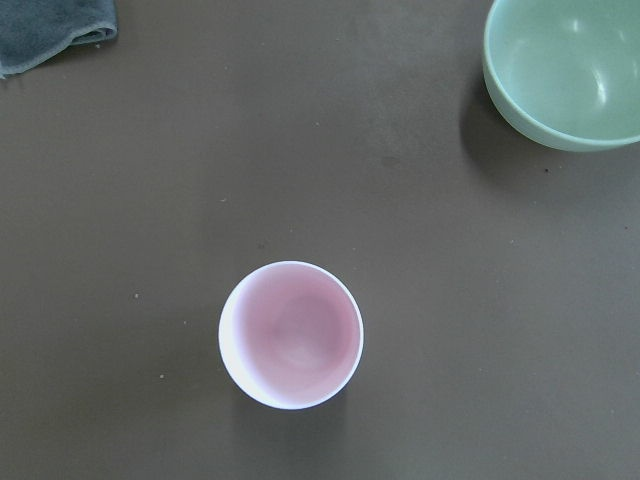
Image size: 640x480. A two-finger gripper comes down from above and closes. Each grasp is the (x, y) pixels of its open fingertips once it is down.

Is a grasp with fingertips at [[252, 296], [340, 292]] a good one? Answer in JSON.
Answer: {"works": false, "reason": "too_narrow"}

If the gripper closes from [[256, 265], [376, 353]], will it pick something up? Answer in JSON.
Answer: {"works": true}

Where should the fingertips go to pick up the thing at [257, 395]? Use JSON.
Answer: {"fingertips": [[286, 257], [309, 411]]}

